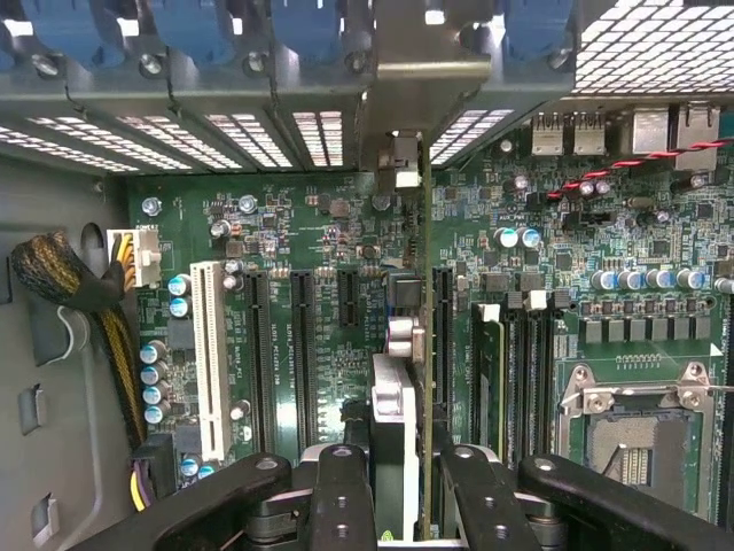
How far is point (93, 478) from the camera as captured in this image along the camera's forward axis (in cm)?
17.6

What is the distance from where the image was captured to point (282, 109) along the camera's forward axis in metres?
0.102

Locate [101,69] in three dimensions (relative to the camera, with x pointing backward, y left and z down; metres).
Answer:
(-0.086, 0.051, -0.041)

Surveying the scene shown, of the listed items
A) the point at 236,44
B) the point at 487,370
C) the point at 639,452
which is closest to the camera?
the point at 236,44

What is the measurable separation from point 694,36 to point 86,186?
0.206 m

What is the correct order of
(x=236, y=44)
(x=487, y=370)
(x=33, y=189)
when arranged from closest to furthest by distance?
(x=236, y=44) < (x=33, y=189) < (x=487, y=370)

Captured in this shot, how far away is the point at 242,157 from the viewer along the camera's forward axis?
159 millimetres

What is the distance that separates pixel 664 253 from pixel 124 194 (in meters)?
0.245

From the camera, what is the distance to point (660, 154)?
0.512ft

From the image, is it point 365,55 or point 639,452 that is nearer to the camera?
point 365,55

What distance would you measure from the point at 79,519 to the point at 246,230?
12.8cm

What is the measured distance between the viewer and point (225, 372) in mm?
200

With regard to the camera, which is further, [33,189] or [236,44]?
[33,189]

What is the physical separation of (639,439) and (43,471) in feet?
0.814

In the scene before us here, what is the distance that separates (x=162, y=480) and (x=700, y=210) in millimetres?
270

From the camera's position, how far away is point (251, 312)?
0.651ft

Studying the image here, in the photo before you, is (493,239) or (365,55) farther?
(493,239)

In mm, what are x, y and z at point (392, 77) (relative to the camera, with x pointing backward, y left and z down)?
(-91, -5, -41)

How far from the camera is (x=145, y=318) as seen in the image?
7.89 inches

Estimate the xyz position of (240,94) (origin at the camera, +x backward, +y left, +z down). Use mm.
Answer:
(-91, 25, -38)

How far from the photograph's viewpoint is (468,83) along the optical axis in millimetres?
93

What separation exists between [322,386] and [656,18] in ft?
0.569

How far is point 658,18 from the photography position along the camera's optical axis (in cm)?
10.6
